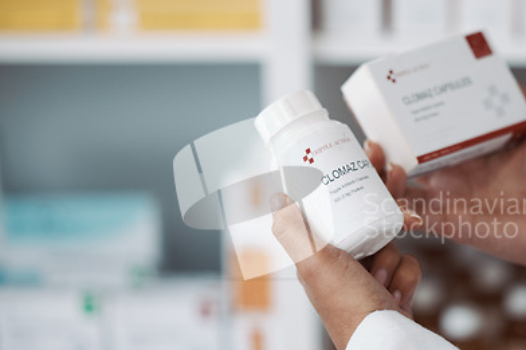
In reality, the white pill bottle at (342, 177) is 43 millimeters wide.
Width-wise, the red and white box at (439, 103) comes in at 81 millimeters.
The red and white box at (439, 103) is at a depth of 492 millimeters.
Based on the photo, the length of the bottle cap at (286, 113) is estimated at 37 millimeters.
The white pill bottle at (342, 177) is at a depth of 403 millimeters.
